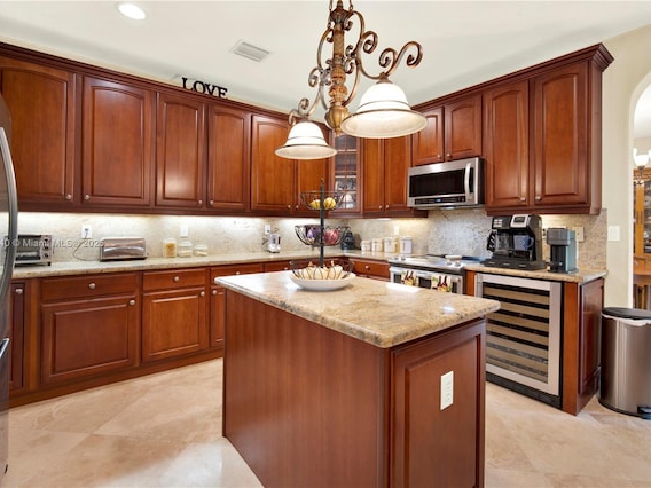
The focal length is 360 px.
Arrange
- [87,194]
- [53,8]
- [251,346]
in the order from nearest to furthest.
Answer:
1. [251,346]
2. [53,8]
3. [87,194]

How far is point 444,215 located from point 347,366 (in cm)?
306

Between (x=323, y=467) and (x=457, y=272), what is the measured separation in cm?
209

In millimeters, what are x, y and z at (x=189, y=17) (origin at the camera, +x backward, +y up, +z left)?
(-2528, 1608, 965)

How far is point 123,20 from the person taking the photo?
101 inches

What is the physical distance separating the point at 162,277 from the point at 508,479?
2.73 m

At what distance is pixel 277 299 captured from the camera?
149 cm

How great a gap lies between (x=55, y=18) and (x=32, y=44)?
51 cm

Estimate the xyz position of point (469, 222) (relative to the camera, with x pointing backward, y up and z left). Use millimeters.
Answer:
(-3700, 220, -1491)

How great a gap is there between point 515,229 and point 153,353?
311 centimetres

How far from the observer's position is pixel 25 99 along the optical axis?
263 centimetres

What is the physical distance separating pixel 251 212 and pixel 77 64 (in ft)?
6.25

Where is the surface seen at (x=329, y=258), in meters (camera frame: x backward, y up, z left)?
(-4.14, -0.17, -0.05)

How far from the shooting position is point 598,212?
9.08 ft

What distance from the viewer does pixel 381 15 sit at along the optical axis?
249cm

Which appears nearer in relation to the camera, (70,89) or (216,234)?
(70,89)

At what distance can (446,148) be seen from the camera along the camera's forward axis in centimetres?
353

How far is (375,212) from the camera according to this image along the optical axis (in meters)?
4.23

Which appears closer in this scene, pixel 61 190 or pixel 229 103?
pixel 61 190

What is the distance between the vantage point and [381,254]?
13.3 feet

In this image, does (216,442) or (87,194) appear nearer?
(216,442)

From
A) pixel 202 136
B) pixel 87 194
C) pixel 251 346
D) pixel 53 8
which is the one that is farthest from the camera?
pixel 202 136

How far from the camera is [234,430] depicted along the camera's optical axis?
2.01 m
